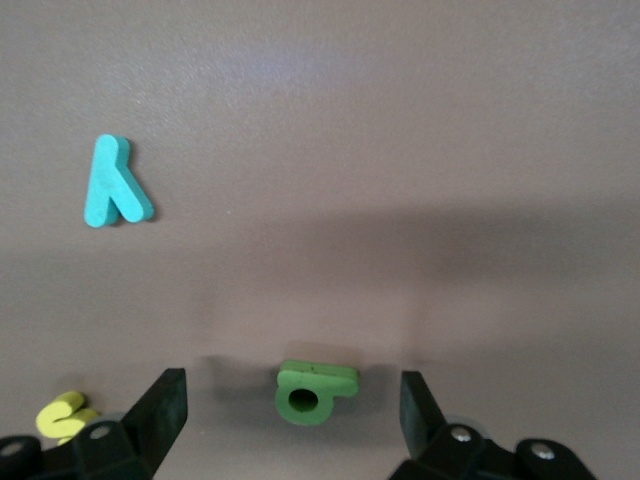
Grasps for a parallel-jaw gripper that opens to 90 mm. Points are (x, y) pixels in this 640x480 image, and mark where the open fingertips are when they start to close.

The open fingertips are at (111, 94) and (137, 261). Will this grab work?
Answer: Yes

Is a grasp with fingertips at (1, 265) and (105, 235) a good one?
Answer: No

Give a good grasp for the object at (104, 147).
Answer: [[94, 103], [138, 255]]

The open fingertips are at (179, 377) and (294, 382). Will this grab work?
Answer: No

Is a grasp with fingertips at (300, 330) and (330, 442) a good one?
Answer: Yes

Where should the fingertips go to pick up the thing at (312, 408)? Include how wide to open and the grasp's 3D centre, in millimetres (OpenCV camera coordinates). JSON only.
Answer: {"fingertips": [[314, 440], [320, 341]], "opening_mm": 46, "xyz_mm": [-2, 62, 159]}

